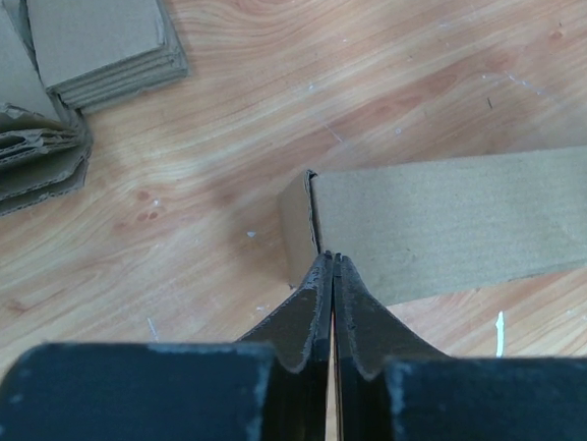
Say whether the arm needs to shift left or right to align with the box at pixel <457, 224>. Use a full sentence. The lateral correction needed for the box at pixel <457, 224> is to the right.
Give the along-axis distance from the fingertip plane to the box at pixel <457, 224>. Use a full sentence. The forward distance from the fingertips along the tool axis to the box at pixel <457, 224> is 19 mm.
